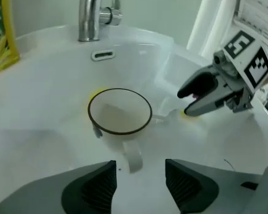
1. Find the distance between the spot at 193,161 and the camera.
16.3 cm
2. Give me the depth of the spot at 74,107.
17.1 cm
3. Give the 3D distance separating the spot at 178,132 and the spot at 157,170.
11.0 cm
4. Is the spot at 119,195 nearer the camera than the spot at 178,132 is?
yes
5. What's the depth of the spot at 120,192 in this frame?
10.8 cm
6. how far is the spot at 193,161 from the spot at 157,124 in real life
12.1 cm
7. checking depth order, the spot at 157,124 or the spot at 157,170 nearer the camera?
the spot at 157,170
